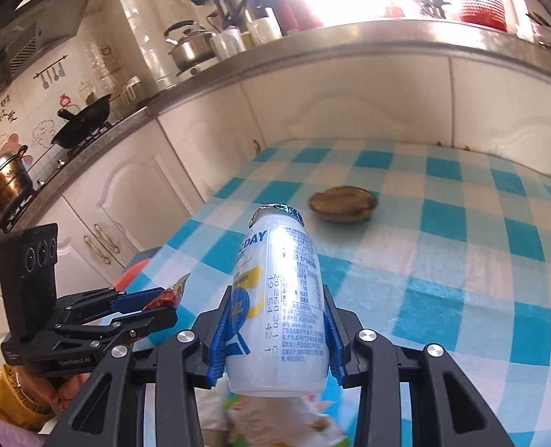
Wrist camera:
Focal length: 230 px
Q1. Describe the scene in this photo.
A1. A black gripper is holding a white bottle or can with blue print over a table in a kitchen. The table has a blue and white checked cover, and a brown rounded object sits further back on it. Behind are pale cupboards, a curved counter with pots and pans, and part of another black gripper on the left with someone's hand near it.

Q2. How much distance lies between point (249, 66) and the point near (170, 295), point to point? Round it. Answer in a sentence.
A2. Going straight from point (249, 66) to the point near (170, 295) covers 0.42 m.

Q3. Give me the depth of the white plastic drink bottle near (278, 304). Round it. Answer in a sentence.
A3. Along the camera's viewing axis, the white plastic drink bottle near (278, 304) is 0.08 m out.

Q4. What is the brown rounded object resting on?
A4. It is resting on the table with the blue and white checked cover.

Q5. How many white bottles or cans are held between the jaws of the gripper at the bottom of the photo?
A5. There is one.

